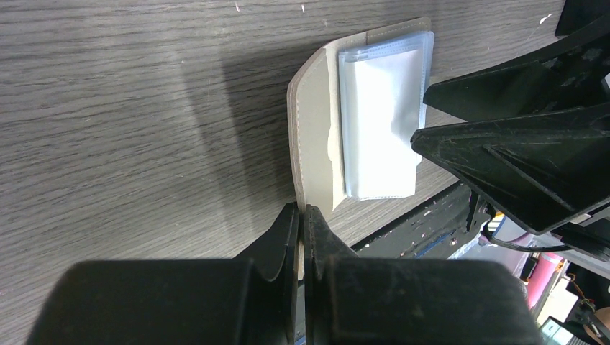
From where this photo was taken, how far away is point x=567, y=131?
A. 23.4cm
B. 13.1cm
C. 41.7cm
B.
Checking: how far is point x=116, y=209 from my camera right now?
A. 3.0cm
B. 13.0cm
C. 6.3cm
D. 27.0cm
B.
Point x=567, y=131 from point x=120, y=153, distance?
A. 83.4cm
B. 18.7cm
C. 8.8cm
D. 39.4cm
B.
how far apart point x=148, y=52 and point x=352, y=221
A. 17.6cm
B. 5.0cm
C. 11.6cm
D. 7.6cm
A.
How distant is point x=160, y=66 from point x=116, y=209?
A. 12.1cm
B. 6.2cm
B.
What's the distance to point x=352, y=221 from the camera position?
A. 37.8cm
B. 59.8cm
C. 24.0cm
C.
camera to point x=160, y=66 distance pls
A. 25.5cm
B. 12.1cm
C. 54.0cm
B.
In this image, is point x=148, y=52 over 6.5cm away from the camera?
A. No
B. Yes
B.
